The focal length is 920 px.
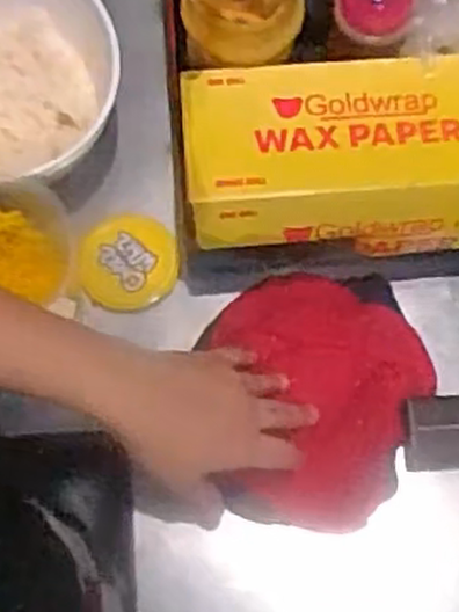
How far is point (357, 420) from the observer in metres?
0.613

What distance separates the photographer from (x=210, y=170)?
554mm

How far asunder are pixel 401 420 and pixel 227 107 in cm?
23.6

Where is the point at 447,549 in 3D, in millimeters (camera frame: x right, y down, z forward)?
(144, 161, 595)

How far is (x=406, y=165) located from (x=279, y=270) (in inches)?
5.32

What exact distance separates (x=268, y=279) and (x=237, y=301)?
29 millimetres

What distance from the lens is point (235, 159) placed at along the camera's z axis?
56.1 cm

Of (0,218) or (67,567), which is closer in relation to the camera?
(0,218)

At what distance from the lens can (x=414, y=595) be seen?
586mm

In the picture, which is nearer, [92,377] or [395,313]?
[92,377]

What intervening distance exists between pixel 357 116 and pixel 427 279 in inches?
5.65

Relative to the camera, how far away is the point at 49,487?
68.1cm

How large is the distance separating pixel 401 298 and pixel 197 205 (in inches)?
7.20

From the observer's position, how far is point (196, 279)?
657mm

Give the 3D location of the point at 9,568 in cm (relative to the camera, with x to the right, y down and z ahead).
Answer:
(-15.9, 19.0, 65.9)

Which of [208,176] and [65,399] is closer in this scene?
[65,399]

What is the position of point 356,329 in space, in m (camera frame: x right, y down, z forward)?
(0.088, 0.017, 0.630)

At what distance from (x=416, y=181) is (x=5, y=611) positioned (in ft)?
1.350

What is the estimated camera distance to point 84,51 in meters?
0.650

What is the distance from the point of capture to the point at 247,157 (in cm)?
56.3

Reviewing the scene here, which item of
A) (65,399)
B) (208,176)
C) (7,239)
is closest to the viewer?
(65,399)

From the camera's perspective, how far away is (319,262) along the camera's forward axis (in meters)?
0.659

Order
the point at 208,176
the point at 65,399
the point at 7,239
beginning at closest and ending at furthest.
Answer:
1. the point at 65,399
2. the point at 208,176
3. the point at 7,239
